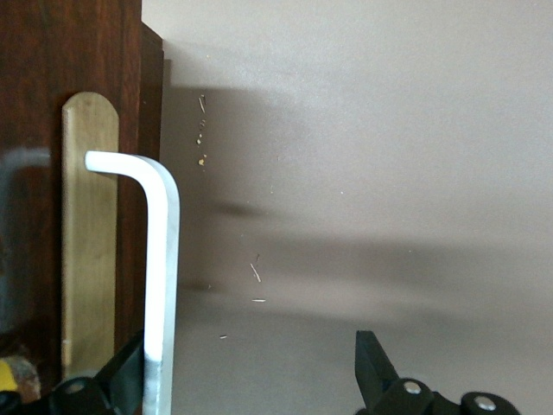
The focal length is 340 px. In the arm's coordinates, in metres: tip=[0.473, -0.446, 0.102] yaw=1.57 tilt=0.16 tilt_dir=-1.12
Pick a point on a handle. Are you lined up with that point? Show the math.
Handle: pixel (160, 276)
Spot straight below the gripper: (286, 266)
Gap right in the image ≈ -0.029 m
Gap up in the image ≈ 0.044 m (measured in the arm's xy plane; from this camera angle, the point appears below the landing spot)
Image right, in the arm's axes = (cos(yaw), sin(yaw)) = (cos(1.57), sin(1.57)) = (0.001, 1.000)
Image up, in the arm's axes = (-sin(yaw), cos(yaw)) = (-1.000, 0.001)
Move = gap right × image right + gap up × image up = -0.029 × (0.001, 1.000) + 0.044 × (-1.000, 0.001) = (-0.044, -0.029) m
Goal = tip + move = (0.473, -0.446) + (-0.044, -0.029) = (0.429, -0.475) m
Distance to move = √((-0.044)² + (-0.029)²) = 0.053 m
Lined up (within 0.02 m)? 0.053 ≥ 0.02, so no
